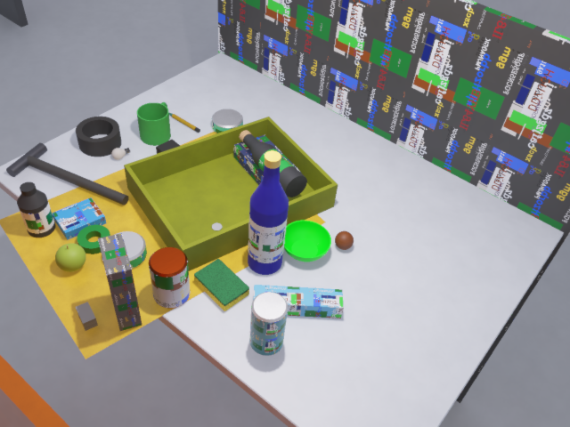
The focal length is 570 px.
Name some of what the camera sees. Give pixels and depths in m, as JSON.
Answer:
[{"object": "bottle", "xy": [36, 211], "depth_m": 1.197}, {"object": "block", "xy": [86, 316], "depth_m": 1.094}, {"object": "ball", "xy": [344, 240], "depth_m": 1.263}, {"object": "can", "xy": [169, 277], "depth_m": 1.074}]

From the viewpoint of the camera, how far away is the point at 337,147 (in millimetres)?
1549

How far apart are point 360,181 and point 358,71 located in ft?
0.997

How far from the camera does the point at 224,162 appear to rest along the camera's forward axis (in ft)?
4.812

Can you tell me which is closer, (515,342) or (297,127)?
(297,127)

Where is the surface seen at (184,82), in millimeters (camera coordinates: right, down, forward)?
(-300, -393, 1710)

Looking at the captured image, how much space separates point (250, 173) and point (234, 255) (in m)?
0.259

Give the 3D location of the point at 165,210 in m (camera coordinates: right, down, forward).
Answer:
(-0.280, -0.007, 1.334)

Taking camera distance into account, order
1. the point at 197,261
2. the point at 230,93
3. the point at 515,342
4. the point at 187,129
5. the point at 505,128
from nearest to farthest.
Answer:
the point at 197,261 < the point at 505,128 < the point at 187,129 < the point at 230,93 < the point at 515,342

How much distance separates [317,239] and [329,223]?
7.2 cm

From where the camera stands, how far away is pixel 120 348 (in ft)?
6.806

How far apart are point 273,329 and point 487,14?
0.805 m

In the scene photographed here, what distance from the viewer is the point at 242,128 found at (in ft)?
4.781

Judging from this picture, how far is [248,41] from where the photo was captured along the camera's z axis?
1.736 metres

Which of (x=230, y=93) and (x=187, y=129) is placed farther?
(x=230, y=93)

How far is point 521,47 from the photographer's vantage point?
1212 mm

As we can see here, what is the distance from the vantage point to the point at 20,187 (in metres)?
1.180

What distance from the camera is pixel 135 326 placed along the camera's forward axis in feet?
3.655
